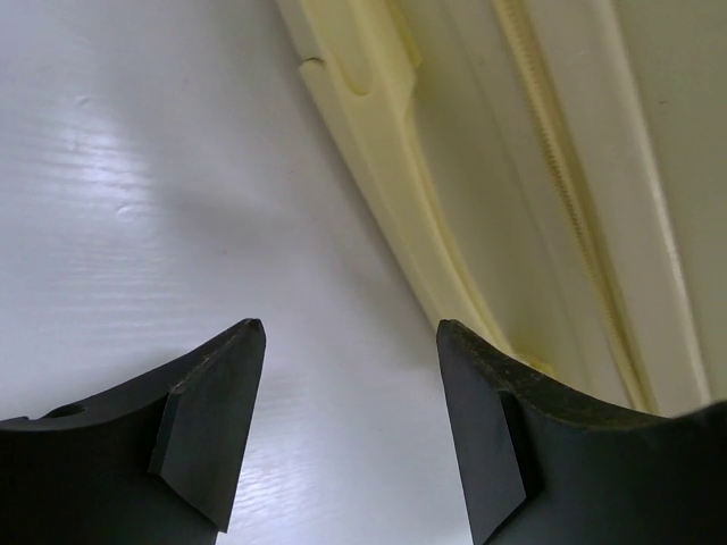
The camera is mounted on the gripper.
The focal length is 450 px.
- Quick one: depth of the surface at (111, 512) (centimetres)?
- In this image, the depth of the surface at (111, 512) is roughly 6.6 centimetres.
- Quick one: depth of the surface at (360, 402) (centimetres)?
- In this image, the depth of the surface at (360, 402) is roughly 22.4 centimetres.
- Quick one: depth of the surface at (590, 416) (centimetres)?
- In this image, the depth of the surface at (590, 416) is roughly 6.7 centimetres.
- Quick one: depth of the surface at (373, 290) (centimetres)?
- In this image, the depth of the surface at (373, 290) is roughly 23.1 centimetres.
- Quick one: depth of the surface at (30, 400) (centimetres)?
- In this image, the depth of the surface at (30, 400) is roughly 13.9 centimetres.
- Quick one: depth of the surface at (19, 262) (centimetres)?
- In this image, the depth of the surface at (19, 262) is roughly 13.8 centimetres.
